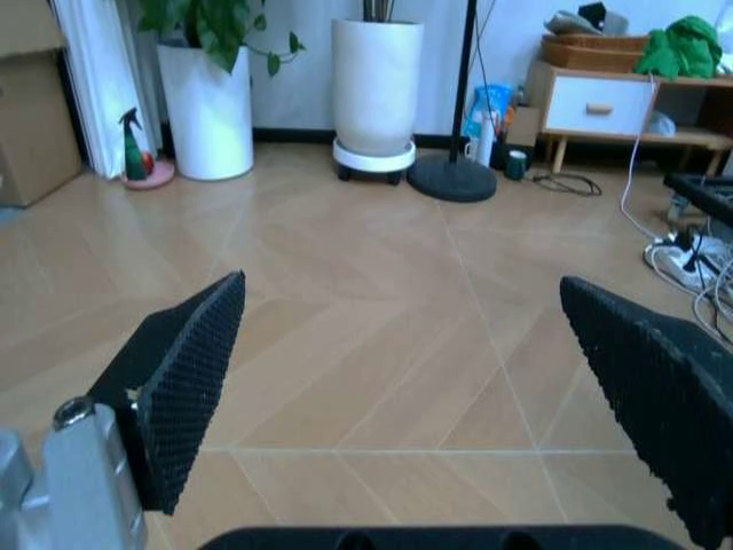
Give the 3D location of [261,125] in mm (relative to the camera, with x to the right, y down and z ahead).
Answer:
(-578, -642, 2090)

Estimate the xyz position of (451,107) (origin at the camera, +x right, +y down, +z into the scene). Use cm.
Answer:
(49.7, -71.8, 208.5)

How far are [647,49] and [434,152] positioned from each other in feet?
3.58

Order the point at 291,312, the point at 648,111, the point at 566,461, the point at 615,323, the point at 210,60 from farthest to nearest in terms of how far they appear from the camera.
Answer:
the point at 648,111 > the point at 210,60 > the point at 291,312 > the point at 566,461 > the point at 615,323

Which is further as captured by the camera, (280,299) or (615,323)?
(280,299)

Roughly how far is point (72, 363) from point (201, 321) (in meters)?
1.00

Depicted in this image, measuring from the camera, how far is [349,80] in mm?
1539

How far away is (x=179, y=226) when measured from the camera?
4.411 ft

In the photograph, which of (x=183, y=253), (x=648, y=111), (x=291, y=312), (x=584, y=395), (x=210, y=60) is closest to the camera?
(x=584, y=395)

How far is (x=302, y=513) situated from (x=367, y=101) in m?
1.25

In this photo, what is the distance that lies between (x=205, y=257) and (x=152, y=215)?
360 mm

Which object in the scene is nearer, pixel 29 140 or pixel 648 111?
pixel 29 140

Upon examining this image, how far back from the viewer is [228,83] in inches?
60.86

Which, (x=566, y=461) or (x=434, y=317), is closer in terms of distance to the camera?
(x=566, y=461)

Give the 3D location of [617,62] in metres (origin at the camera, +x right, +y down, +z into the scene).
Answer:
(1.208, -0.763, 1.741)

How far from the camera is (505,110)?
6.338 feet

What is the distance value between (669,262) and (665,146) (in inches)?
45.17

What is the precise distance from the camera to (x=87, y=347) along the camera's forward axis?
34.91 inches

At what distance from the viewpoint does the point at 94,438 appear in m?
0.06

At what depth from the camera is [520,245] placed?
1.36 metres

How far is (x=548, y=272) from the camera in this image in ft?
4.05

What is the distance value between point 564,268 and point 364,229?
27.51 inches

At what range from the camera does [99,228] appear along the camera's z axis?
4.288ft
